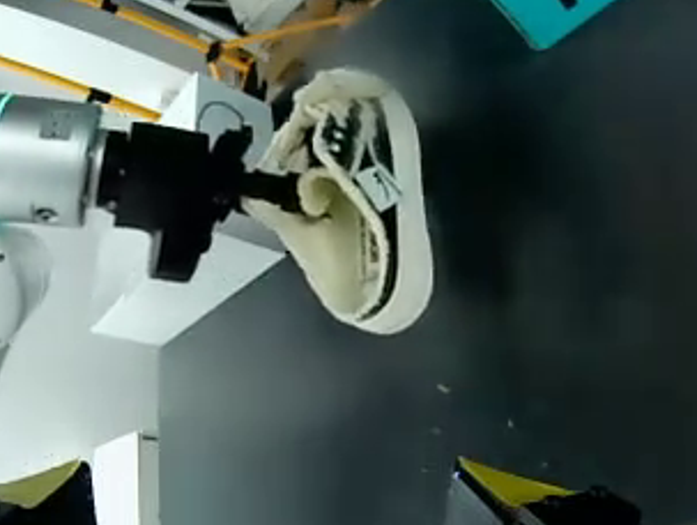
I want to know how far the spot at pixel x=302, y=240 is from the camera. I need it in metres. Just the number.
0.396
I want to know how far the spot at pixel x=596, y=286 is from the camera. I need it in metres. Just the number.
0.330
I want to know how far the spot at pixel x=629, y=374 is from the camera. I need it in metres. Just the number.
0.294
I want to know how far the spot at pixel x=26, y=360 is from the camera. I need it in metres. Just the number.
1.321
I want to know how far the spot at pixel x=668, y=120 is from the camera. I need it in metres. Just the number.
0.309
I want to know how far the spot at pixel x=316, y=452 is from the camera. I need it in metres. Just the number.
0.490
